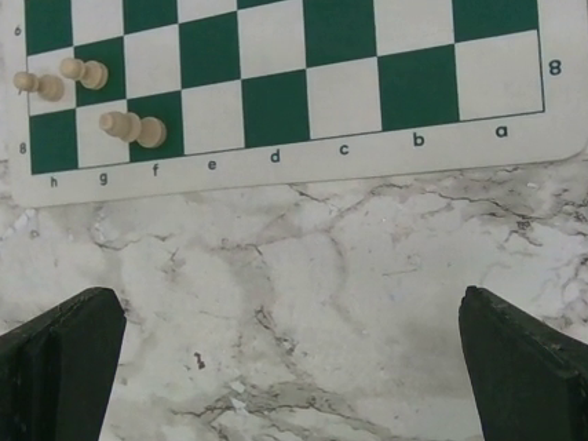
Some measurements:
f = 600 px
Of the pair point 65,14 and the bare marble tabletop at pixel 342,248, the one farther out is point 65,14.
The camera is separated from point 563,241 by 25.9 cm.
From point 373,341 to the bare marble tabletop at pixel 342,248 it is 4.8 cm.
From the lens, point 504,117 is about 26.8 cm away.
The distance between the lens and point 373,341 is 29.2 cm.
